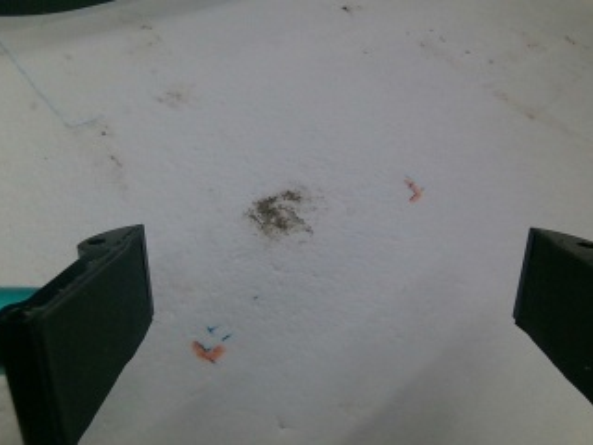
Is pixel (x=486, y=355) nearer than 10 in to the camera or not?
yes
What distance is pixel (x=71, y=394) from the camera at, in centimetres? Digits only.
6.0
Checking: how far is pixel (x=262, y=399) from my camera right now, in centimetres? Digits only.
11.0
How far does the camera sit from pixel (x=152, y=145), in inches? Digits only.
6.1
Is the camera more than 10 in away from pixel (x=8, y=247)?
no
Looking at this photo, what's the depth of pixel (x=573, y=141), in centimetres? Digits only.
19.6
